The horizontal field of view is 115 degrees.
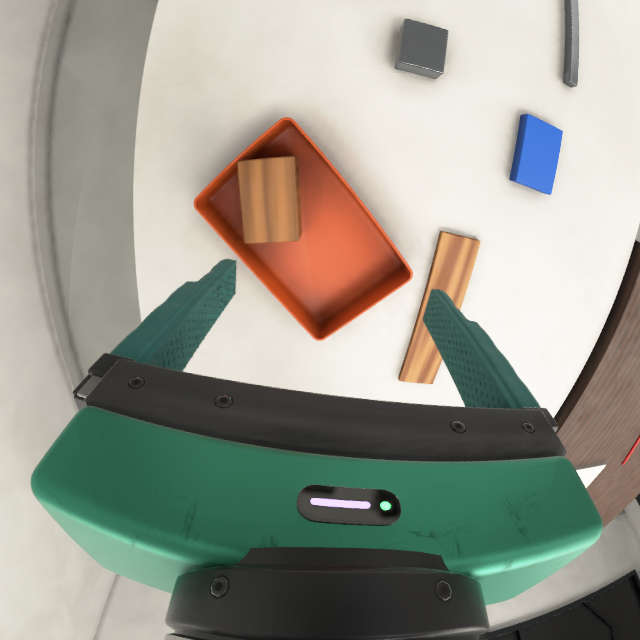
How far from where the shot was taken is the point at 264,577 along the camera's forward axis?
0.108ft

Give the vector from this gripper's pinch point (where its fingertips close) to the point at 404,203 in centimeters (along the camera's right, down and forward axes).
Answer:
(9.0, -11.6, 13.9)

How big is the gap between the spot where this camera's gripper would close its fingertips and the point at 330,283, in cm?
18.7

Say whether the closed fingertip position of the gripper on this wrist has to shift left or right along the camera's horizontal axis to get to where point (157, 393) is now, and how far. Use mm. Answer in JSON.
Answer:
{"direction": "left", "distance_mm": 48}

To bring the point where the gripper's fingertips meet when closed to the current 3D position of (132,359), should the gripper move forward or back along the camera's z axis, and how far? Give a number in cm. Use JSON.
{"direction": "back", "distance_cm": 11.4}

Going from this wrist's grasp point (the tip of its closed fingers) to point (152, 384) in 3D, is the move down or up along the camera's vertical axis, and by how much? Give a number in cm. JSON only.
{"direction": "down", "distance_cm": 3.6}

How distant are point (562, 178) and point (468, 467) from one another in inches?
17.41

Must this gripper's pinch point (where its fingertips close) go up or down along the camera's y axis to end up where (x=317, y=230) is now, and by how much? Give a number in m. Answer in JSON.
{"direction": "up", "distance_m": 0.085}

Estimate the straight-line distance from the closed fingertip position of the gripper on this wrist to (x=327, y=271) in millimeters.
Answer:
182

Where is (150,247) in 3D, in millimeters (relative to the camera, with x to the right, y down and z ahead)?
(-226, -97, 379)

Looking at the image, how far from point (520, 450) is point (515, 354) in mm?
448

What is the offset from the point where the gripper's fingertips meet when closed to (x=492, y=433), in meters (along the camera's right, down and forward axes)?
(0.036, 0.049, -0.136)

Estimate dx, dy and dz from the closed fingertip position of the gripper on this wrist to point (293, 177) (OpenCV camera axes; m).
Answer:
(-0.035, -0.123, 0.091)

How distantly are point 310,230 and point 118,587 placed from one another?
286.8 cm

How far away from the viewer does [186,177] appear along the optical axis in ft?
1.108

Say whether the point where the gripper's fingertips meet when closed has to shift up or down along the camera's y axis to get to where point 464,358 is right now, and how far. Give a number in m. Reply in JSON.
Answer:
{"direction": "down", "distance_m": 0.038}

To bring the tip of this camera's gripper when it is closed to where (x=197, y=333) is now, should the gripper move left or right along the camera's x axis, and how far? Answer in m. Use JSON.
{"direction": "left", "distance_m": 0.067}

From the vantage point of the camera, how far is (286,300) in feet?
1.221

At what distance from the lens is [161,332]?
0.370 ft

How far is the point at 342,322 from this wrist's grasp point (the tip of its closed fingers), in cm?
17.1
